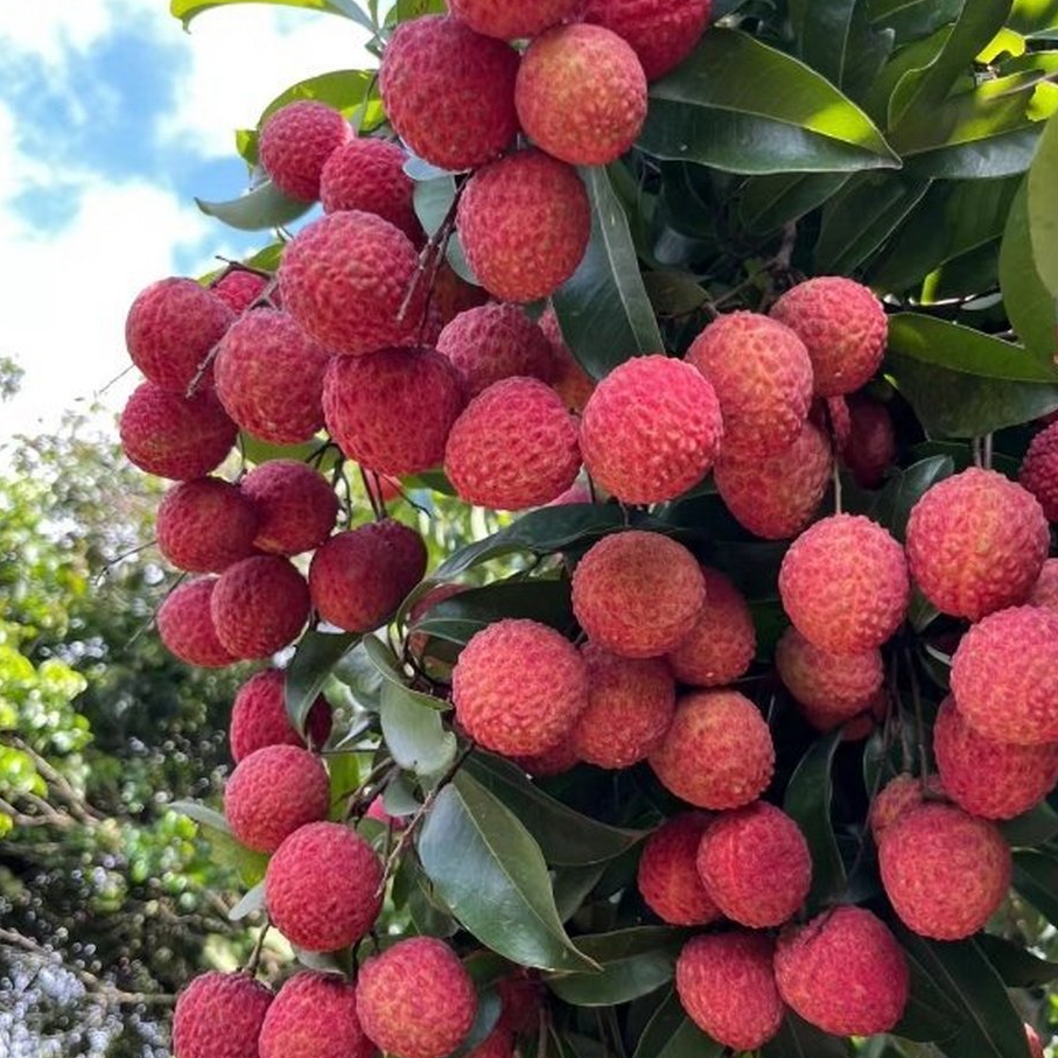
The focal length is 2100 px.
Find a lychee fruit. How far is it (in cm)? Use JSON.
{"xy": [449, 92], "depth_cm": 42.7}
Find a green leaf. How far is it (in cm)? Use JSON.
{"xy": [494, 877], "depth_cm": 48.6}
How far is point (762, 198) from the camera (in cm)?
50.8
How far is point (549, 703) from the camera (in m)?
0.468
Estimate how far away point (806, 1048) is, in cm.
55.8
